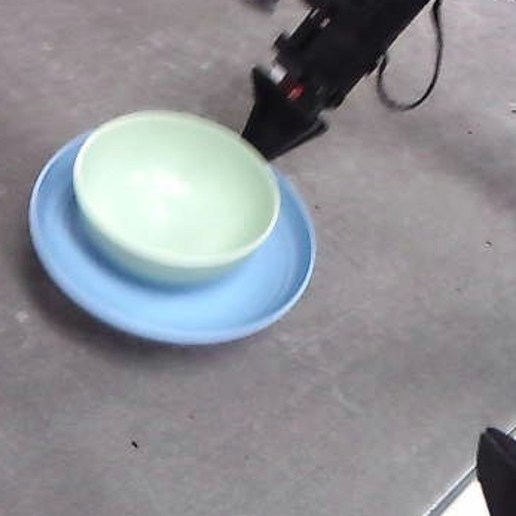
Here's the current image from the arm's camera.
Query: Is the fingertip distance to the plate seen at (191, 311) shorter than 20 centimetres?
Result: No.
Query: Is the fingertip distance to the bowl seen at (176, 192) shorter than 75 centimetres?
Result: Yes.
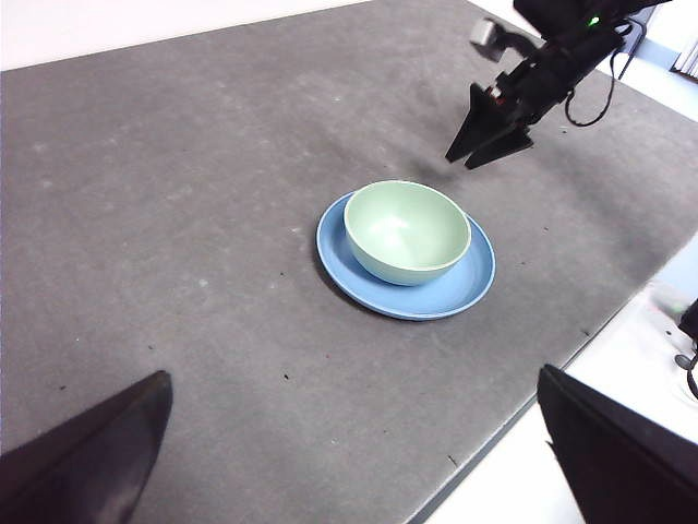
Query: Is the fingertip distance to the plate seen at (436, 297) shorter than 29 centimetres?
Result: No.
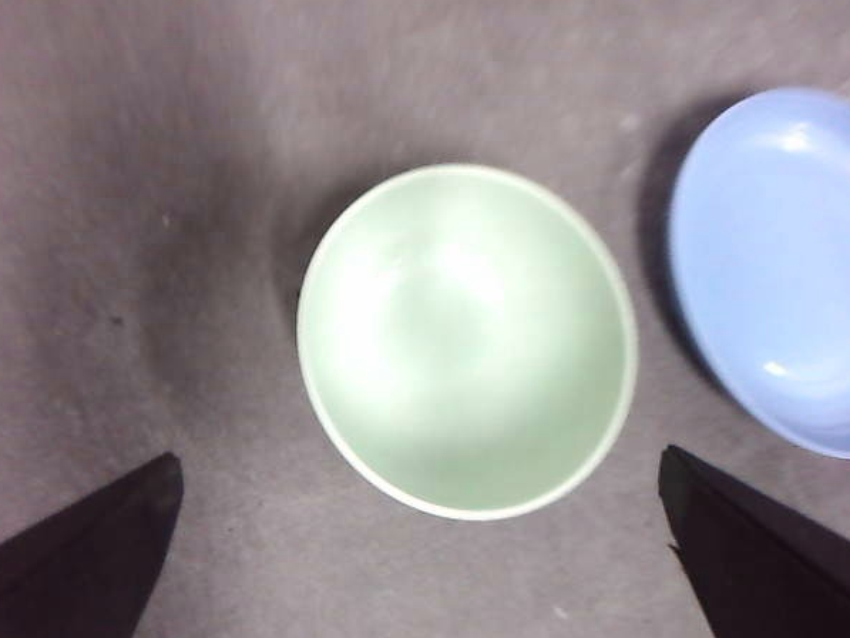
Query: Is the fingertip distance to the bowl seen at (467, 342) shorter than 44 centimetres?
Result: Yes.
